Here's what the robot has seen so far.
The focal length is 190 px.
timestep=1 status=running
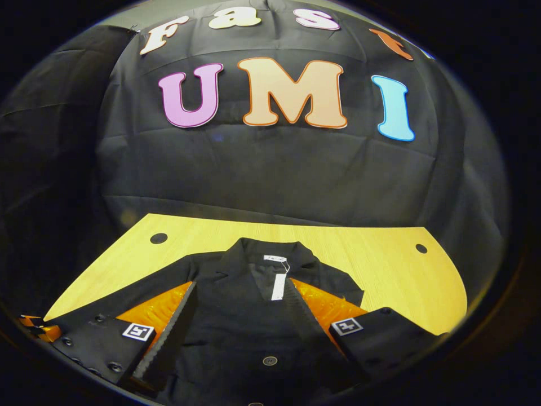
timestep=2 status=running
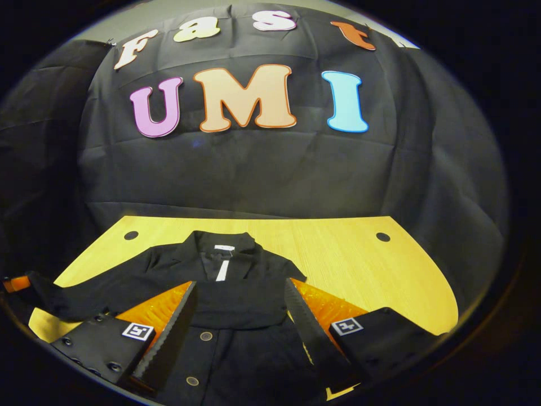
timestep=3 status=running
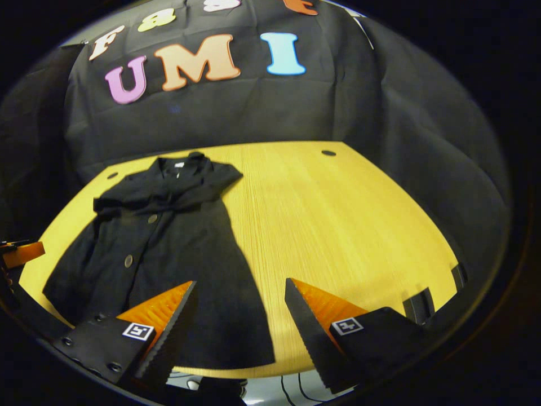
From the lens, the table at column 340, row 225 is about thirty-two centimetres away.
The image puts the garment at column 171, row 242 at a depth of twenty-six centimetres.
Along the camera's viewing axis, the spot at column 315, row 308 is ten centimetres out.
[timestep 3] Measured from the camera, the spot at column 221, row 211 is thirty-three centimetres away.
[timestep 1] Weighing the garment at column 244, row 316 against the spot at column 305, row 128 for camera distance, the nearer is the garment at column 244, row 316.
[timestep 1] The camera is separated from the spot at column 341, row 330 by seven centimetres.
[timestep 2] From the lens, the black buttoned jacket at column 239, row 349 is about twenty centimetres away.
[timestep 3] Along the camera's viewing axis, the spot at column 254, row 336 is fifteen centimetres out.
